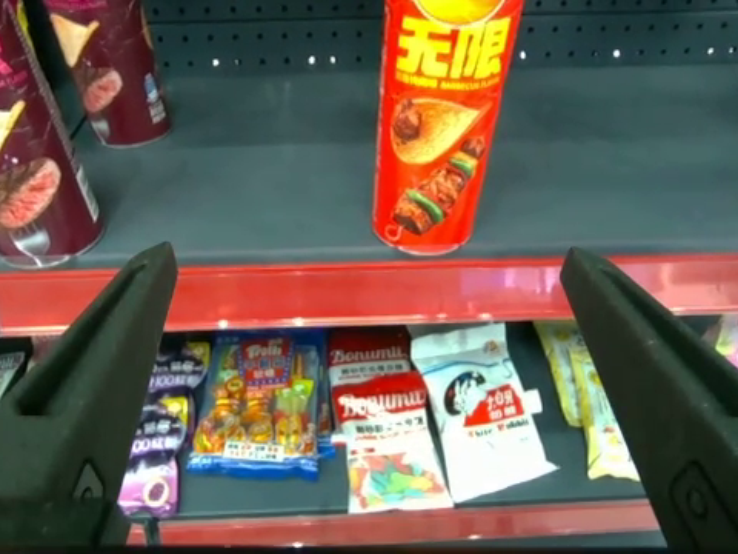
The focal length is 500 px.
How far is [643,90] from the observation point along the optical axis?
1.664 feet

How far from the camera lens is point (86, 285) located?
29.2 centimetres

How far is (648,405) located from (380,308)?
218mm

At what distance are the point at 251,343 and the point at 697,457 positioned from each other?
26.01 inches

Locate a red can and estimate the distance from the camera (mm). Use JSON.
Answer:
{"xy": [448, 125], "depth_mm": 252}

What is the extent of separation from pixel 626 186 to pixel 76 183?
14.57 inches

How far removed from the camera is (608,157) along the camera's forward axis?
40.8 centimetres

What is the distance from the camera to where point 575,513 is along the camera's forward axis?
621mm

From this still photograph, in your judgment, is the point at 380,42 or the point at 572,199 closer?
the point at 572,199

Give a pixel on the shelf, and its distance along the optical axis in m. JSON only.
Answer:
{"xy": [259, 194], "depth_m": 0.351}

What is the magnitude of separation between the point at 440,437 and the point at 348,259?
412mm

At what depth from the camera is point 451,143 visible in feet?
0.850

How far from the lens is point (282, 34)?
491mm

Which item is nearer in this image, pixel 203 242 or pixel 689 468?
pixel 689 468

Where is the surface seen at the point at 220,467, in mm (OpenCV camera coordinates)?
(-179, 229, 591)

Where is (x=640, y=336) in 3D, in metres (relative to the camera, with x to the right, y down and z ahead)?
(0.051, 0.011, 0.098)

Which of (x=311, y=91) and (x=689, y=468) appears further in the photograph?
(x=311, y=91)

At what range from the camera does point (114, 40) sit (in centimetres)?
34.8

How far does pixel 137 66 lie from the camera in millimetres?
369
